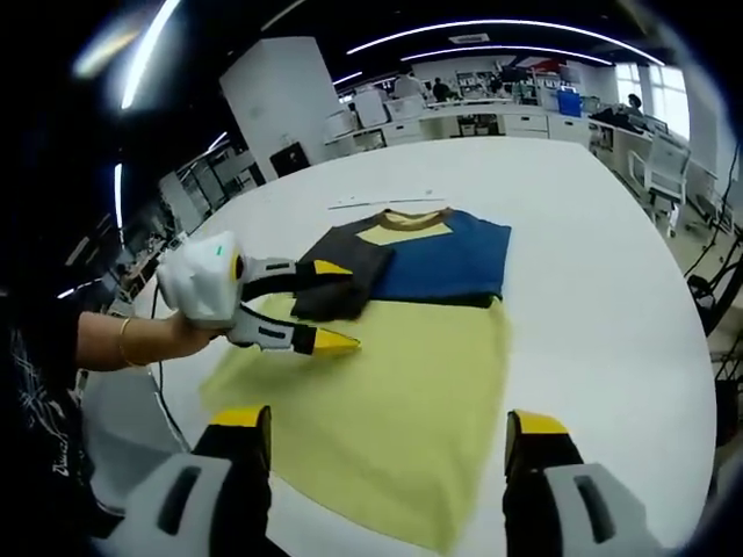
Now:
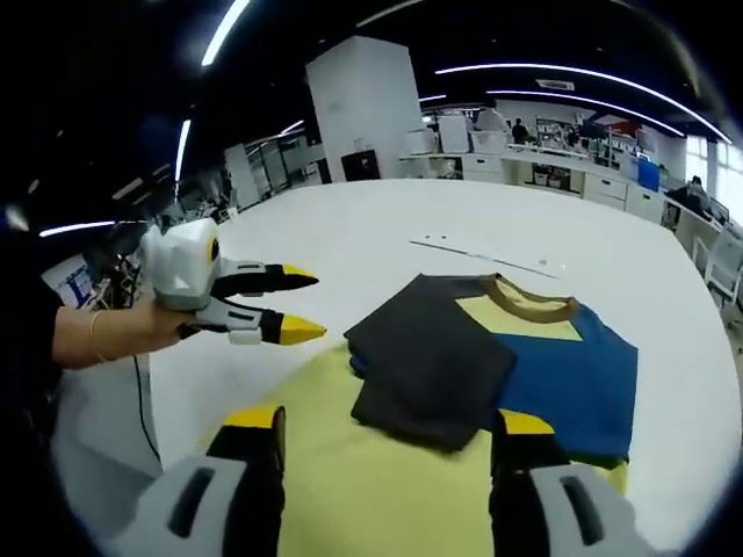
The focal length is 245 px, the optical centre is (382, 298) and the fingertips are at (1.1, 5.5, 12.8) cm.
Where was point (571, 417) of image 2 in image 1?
[446, 278]
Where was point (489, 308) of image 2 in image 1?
[380, 232]
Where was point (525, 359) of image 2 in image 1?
[406, 253]
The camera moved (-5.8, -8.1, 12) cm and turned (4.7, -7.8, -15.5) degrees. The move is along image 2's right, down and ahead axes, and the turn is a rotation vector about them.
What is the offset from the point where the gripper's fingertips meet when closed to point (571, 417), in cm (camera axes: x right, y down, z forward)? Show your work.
Match in image 1: (446, 278)
Lens distortion: too large to triangulate
Depth by eye ≈ 14.8 cm
Right of the camera ≈ 16.5 cm
Down from the camera ≈ 10.4 cm
Offset = (right, down, depth) - fingertips = (16.5, 10.4, 14.8) - (1.1, 5.5, 12.8) = (15.4, 4.9, 2.0) cm
Between the fingers? no
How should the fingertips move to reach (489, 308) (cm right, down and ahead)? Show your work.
Match in image 1: (380, 232)
Lens distortion: too large to triangulate
Depth by eye ≈ 28.6 cm
Right of the camera ≈ 13.3 cm
Down from the camera ≈ 1.2 cm
Offset = (right, down, depth) - fingertips = (13.3, 1.2, 28.6) - (1.1, 5.5, 12.8) = (12.2, -4.3, 15.8) cm
Between the fingers? no
